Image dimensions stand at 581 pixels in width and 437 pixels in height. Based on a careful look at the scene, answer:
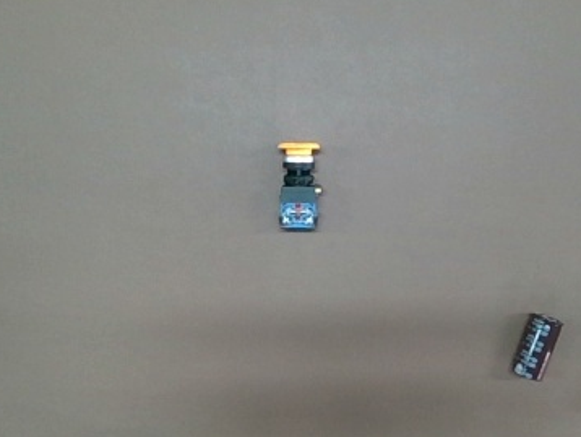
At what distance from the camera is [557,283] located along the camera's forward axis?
60.5cm

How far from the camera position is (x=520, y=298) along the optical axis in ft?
1.996

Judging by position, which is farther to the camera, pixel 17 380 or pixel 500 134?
pixel 17 380

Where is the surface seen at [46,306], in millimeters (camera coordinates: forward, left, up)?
(637, 246, -89)

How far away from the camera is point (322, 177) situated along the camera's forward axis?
0.614m

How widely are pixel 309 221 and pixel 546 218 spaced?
0.760 ft

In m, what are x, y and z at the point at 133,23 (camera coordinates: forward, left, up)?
(0.617, 0.147, 0.182)

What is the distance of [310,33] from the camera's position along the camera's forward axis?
0.607 meters

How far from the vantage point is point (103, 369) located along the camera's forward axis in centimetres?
63.7

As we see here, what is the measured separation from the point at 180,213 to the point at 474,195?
11.28 inches

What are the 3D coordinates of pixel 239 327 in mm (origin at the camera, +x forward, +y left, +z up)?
(626, 51, -109)

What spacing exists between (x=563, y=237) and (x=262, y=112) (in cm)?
31.7

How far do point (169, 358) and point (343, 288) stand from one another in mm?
190

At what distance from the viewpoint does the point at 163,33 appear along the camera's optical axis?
61.6 centimetres

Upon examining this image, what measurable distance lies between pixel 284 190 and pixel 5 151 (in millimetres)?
278

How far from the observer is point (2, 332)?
2.103ft

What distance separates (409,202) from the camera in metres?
0.610

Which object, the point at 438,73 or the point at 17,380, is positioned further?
the point at 17,380

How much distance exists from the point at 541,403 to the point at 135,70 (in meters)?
0.518

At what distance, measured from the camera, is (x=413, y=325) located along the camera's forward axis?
2.021 feet

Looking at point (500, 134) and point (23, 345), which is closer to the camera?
point (500, 134)
